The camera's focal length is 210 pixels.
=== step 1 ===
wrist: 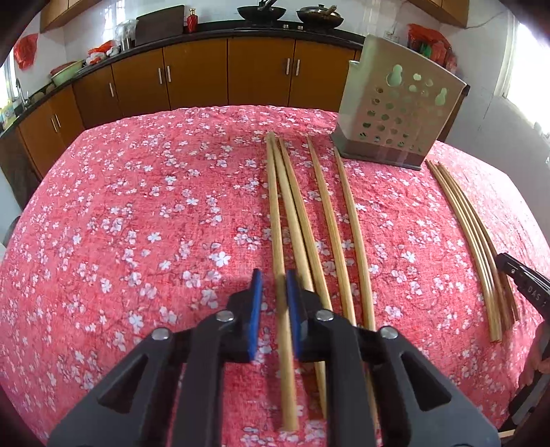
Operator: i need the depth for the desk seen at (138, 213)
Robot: Approx. 0.154 m
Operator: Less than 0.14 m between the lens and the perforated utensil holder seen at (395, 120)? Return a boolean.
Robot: False
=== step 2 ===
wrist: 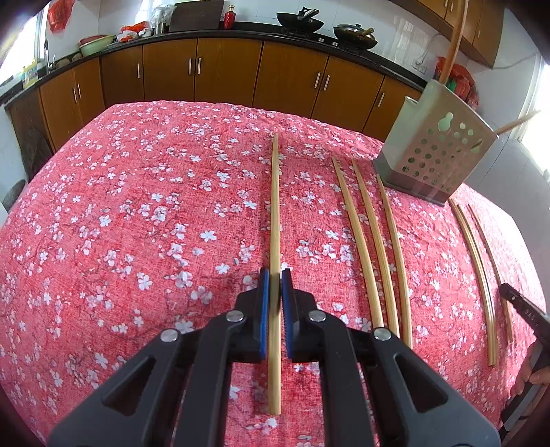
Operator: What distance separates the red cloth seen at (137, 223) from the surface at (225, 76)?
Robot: Approx. 1.245 m
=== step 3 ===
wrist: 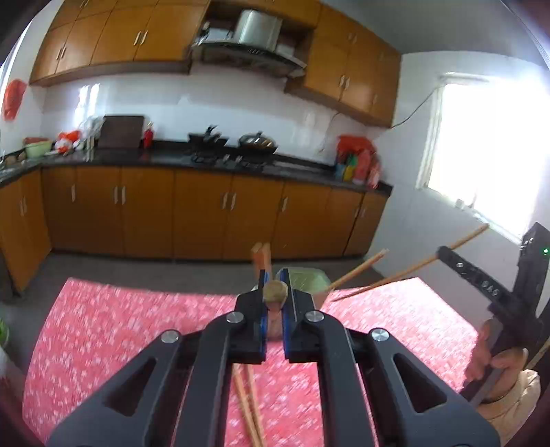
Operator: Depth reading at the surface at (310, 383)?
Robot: Approx. 0.301 m
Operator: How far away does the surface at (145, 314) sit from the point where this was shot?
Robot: Approx. 0.353 m
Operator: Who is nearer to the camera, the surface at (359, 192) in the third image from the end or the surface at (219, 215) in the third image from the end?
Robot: The surface at (219, 215) in the third image from the end
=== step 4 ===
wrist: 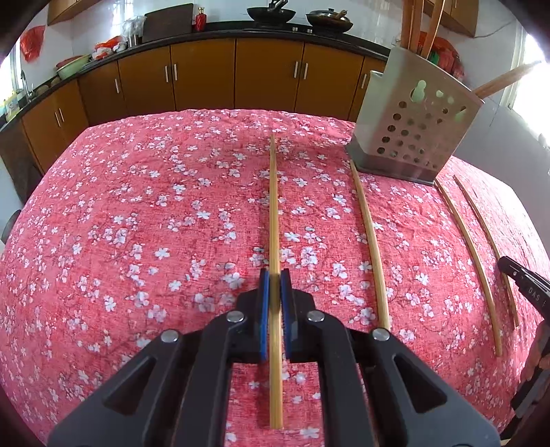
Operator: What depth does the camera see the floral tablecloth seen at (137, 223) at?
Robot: Approx. 0.145 m
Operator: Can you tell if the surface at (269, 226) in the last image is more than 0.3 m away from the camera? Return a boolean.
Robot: False
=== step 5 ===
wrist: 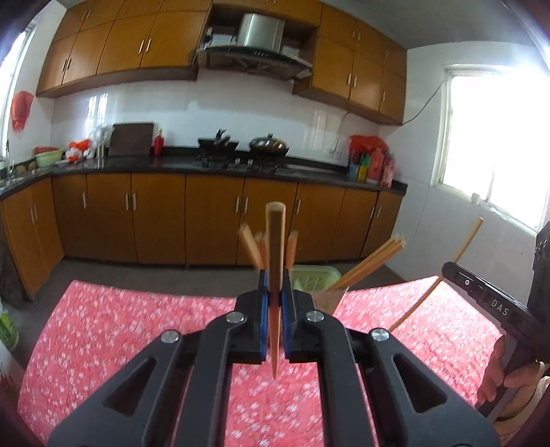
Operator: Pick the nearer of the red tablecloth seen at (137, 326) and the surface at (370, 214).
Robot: The red tablecloth seen at (137, 326)
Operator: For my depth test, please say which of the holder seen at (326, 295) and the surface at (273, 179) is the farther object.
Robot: The surface at (273, 179)
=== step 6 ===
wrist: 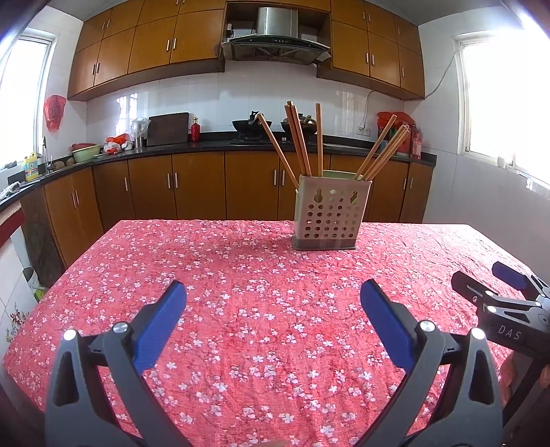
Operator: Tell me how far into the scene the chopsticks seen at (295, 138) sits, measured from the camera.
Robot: Approx. 0.292 m
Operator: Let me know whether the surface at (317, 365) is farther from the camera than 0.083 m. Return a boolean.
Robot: True
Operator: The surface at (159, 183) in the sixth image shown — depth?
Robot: Approx. 1.355 m
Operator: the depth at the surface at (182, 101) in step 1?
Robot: Approx. 1.069 m
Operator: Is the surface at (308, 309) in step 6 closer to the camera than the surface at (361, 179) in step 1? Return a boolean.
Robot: False
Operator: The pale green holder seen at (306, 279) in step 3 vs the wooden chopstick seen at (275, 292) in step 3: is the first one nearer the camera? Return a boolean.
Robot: False
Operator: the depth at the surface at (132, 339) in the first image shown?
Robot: Approx. 0.095 m
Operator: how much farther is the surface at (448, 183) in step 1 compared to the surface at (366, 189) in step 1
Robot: Approx. 0.031 m
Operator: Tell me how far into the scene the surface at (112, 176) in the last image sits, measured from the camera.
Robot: Approx. 1.256 m
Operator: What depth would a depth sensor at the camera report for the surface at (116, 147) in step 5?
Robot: Approx. 1.356 m
